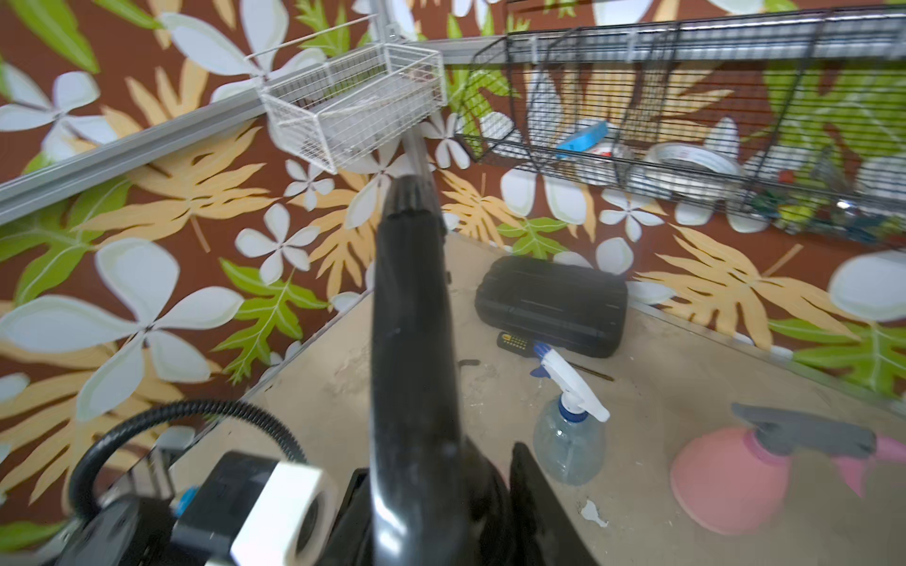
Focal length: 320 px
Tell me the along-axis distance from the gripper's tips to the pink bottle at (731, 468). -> 13.8 cm
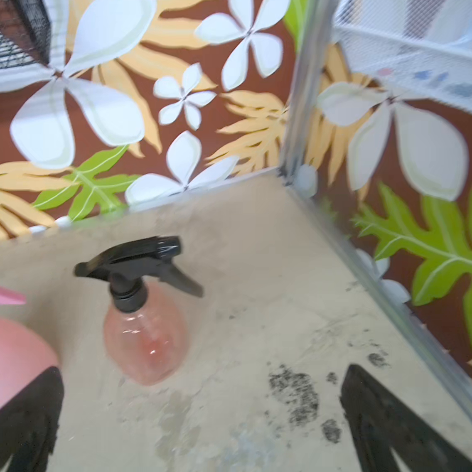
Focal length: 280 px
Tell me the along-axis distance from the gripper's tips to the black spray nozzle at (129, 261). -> 11.1 cm
